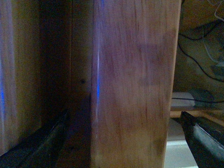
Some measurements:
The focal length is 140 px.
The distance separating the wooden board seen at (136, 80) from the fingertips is 1.3 in.
